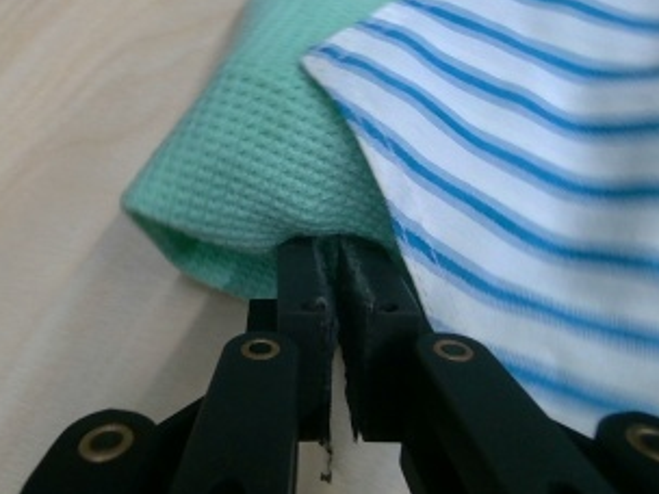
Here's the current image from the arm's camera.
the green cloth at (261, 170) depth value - 102 millimetres.
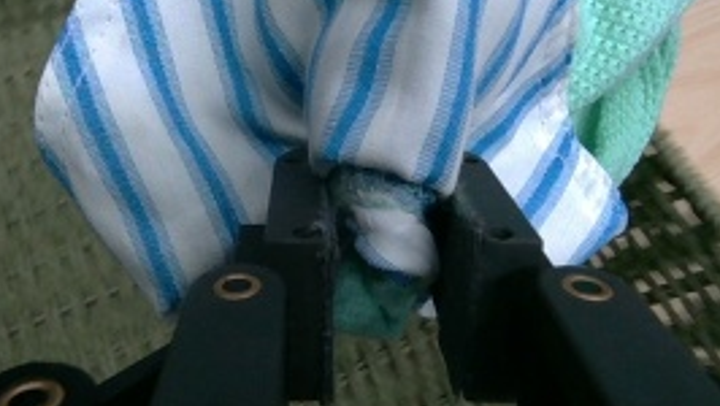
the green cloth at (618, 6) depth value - 108 millimetres.
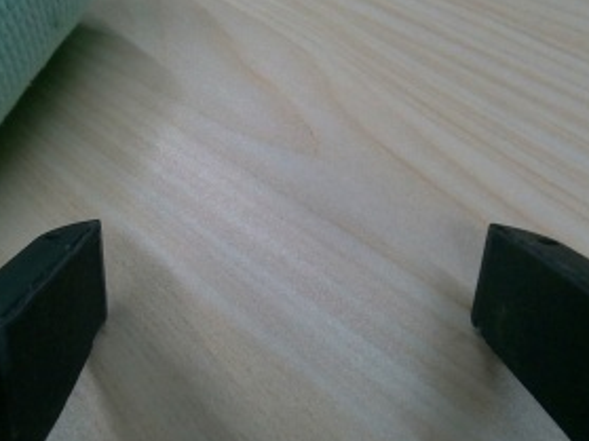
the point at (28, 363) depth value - 59 millimetres.
